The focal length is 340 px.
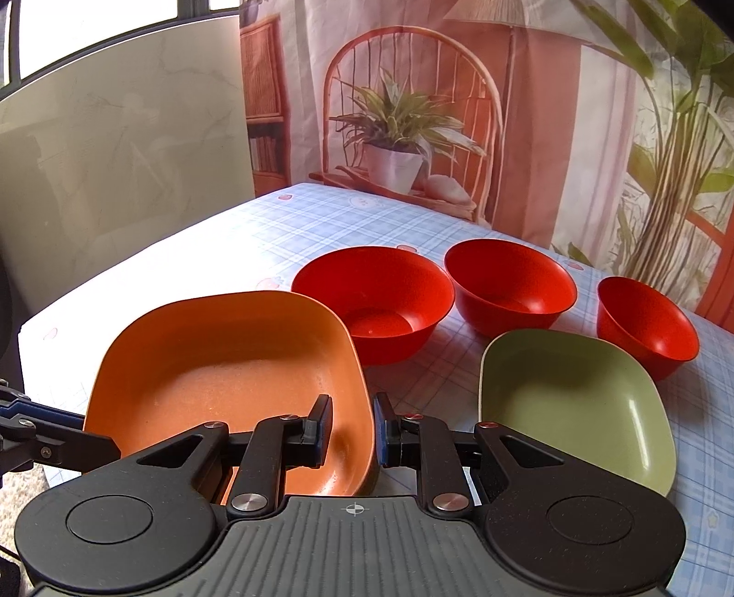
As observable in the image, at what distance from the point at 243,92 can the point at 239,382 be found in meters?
0.963

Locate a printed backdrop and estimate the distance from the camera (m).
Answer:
(413, 115), 0.539 m

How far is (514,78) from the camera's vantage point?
382 mm

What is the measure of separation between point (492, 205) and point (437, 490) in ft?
1.929

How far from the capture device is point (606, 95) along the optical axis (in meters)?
0.300

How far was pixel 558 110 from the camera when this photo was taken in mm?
368

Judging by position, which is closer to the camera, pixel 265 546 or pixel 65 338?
pixel 265 546

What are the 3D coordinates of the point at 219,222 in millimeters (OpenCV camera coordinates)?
(-212, -164, 518)

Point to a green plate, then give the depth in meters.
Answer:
(573, 413), 0.204 meters

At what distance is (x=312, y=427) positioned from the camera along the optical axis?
96mm

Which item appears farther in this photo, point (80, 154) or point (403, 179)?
point (80, 154)

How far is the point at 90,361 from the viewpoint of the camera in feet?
0.877

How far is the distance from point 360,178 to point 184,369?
642mm

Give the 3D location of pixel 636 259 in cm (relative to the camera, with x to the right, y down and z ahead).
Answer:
(44.4, -10.0, 39.6)

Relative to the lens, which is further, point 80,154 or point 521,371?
point 80,154

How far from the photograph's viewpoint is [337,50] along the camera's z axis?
54.8cm

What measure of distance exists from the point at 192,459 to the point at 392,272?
0.251 m

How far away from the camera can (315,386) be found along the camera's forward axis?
176 mm

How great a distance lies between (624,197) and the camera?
36.7 centimetres
